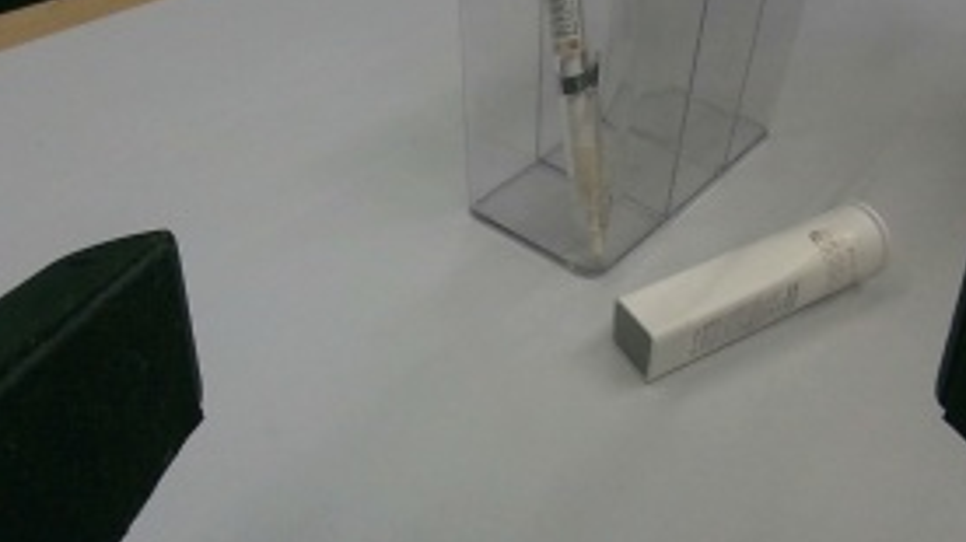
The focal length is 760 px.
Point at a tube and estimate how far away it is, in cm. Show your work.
Location: (750, 291)
Endpoints: (734, 250), (768, 327)
Size in pixels = √((768 - 734)² + (327 - 250)²) = 84 px
True size ≈ 2.5 cm
Depth = focal length × true size / size in pixels = 760 × 2.5 / 84 = 22.6 cm
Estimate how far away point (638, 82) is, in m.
0.210
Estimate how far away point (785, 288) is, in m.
0.224
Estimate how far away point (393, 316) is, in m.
0.240
